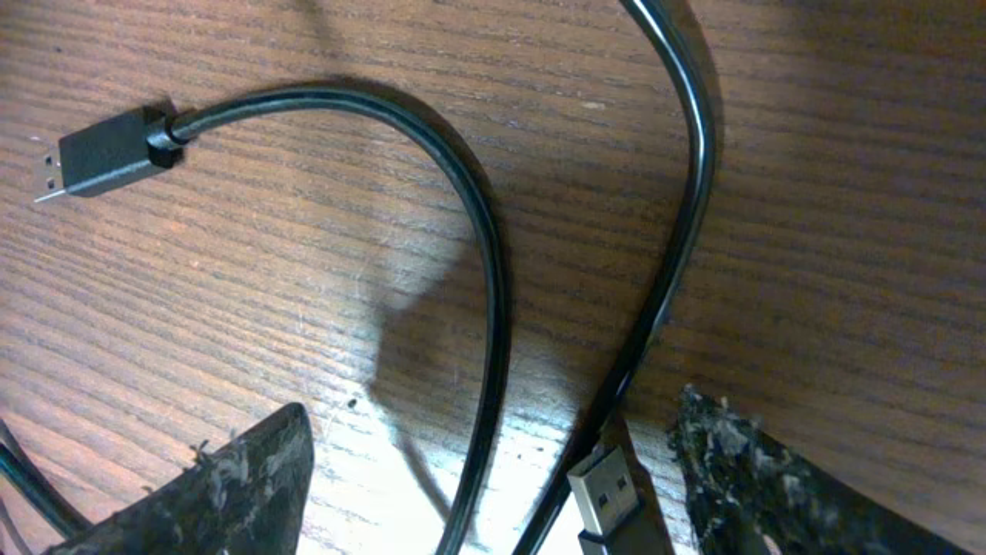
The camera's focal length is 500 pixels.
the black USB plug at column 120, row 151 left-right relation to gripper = Left
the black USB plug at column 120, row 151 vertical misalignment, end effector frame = Up 50 millimetres
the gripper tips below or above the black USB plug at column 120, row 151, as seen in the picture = Below
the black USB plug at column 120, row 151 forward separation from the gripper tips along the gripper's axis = 42 millimetres
